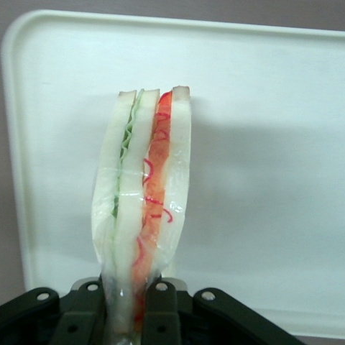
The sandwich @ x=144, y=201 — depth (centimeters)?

Roughly 12cm

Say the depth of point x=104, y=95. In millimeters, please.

Roughly 213mm

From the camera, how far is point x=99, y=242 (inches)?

Roughly 5in

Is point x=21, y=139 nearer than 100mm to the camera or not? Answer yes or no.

No

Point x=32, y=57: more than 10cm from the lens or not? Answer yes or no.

Yes

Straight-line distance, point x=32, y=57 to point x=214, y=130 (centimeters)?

Roughly 15cm

